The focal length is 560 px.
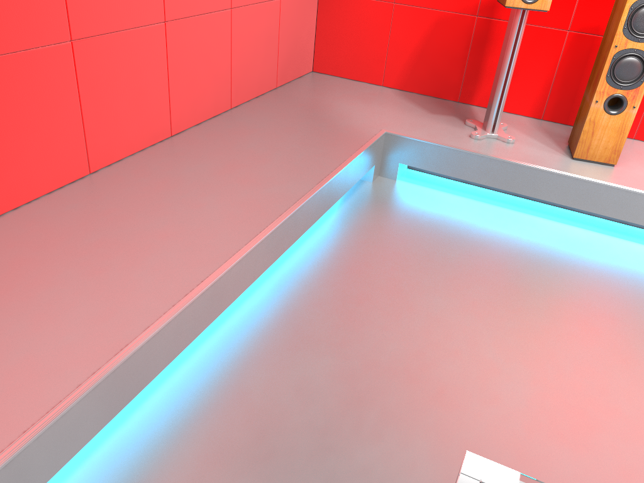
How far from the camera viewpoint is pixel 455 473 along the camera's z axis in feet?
4.74

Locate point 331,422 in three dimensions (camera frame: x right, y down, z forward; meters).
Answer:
(0.03, 0.50, 1.56)

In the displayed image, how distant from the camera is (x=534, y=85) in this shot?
3211 mm

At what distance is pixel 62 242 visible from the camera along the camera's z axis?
1754 millimetres

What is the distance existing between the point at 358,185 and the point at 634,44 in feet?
4.56

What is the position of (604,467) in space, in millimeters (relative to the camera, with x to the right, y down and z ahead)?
(761, 610, 1505)

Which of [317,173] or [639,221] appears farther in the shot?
[639,221]

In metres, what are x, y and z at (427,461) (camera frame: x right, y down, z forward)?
(0.28, 0.58, 1.47)

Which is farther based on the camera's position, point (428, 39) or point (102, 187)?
point (428, 39)

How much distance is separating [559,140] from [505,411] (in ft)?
6.09

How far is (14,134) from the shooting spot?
5.95 ft

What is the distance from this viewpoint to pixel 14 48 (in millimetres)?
1727

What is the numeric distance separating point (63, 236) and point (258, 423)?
868 millimetres

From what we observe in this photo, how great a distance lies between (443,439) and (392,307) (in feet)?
1.90

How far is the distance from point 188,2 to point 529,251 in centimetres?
184

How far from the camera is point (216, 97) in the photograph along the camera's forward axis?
9.22 ft

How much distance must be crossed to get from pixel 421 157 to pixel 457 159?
0.18 m

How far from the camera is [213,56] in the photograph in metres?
2.68

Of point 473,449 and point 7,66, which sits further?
point 7,66

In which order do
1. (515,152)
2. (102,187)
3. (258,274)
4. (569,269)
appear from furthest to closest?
1. (515,152)
2. (569,269)
3. (102,187)
4. (258,274)

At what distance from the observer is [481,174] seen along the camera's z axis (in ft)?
9.06

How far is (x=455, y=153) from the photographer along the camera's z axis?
277cm

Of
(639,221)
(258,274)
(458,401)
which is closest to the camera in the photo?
(458,401)
